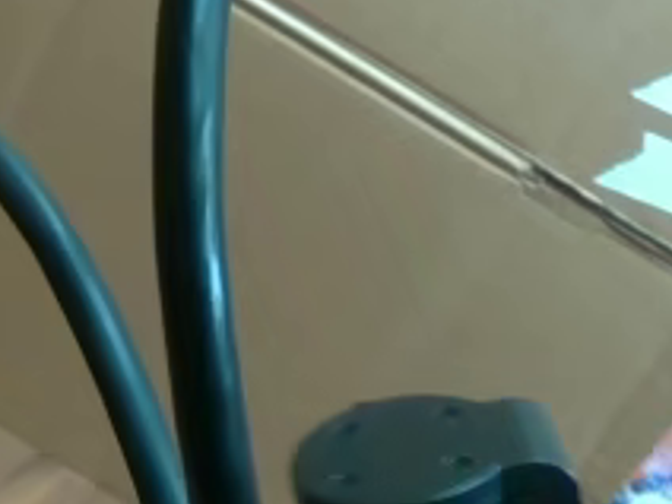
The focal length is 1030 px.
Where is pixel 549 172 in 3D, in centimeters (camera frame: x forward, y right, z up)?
(79.8, 15.9, 5.9)

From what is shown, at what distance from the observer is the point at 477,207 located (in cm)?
80.7

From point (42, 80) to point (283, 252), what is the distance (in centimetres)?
23.7

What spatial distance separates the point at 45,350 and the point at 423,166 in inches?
14.18

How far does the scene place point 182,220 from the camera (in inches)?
3.12

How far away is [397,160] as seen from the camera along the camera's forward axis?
2.640ft

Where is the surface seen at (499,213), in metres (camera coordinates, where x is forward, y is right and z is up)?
(0.807, 0.123, 0.028)

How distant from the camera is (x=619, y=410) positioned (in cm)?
83.5

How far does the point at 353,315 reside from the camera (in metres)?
0.838

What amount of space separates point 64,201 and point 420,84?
303 millimetres

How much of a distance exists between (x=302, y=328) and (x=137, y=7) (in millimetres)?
284

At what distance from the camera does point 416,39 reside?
78.4 centimetres

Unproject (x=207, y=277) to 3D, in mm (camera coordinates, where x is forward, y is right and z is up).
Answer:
(79, -10, -2)

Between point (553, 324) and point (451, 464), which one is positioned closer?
point (451, 464)

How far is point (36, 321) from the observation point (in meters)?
0.874

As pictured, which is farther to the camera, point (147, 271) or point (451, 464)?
point (147, 271)

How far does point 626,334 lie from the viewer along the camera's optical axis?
32.29 inches

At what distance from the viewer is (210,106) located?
0.081 m

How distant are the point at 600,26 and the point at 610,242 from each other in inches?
6.28

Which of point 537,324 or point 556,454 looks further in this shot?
point 537,324

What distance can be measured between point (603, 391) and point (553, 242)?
5.08 inches
